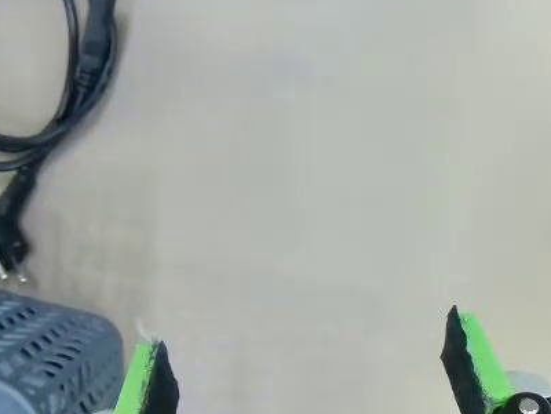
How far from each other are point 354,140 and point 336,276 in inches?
3.22

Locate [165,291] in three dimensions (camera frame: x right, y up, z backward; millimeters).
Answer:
(-69, -53, -306)

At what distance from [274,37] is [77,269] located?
7.54 inches

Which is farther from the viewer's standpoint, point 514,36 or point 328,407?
point 328,407

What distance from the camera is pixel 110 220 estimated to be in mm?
304

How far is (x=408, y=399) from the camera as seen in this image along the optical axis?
0.30m

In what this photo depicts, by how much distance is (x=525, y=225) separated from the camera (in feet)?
0.93

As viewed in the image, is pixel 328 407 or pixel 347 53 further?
pixel 328 407

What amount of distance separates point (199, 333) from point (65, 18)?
222 mm

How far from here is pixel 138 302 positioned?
0.31 m

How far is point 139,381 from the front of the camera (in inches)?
4.67

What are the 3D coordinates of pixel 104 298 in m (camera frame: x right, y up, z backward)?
(-0.112, -0.059, -0.310)

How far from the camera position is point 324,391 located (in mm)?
304

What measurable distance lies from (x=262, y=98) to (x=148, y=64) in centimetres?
7.5

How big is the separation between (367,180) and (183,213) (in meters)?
0.11

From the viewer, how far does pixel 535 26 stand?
10.60 inches

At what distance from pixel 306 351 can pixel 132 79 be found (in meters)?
0.20

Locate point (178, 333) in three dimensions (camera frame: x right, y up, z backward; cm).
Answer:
(-6.3, -8.0, -30.8)

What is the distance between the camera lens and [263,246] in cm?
29.7

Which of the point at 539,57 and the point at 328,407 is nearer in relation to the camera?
the point at 539,57

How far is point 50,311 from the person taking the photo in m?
0.30
